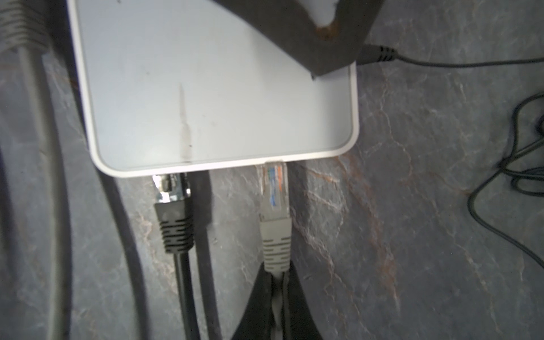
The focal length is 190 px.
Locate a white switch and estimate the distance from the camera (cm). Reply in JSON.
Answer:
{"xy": [206, 88], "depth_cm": 7.3}

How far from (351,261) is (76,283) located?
5.53 inches

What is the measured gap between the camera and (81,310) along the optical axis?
0.312 feet

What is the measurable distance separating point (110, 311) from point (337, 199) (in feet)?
0.420

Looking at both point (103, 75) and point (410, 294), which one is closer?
point (103, 75)

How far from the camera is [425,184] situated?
10.5cm

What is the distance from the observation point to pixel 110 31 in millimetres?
69

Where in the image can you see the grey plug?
[273,206]

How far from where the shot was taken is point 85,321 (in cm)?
9.6

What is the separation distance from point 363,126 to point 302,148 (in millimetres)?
43

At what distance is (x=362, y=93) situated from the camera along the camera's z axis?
0.099m

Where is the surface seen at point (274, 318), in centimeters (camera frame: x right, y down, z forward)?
(0.0, 5.9, 7.7)

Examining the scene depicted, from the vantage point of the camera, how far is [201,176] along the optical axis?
9.6 cm

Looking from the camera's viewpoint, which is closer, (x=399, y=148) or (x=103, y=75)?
(x=103, y=75)

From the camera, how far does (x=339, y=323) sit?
0.107 meters

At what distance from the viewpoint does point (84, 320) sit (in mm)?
96

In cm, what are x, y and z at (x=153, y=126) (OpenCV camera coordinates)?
(-4.6, -1.3, 7.2)

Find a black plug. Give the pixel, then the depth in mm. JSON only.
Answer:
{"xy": [173, 217], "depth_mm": 82}

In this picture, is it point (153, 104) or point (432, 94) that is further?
point (432, 94)
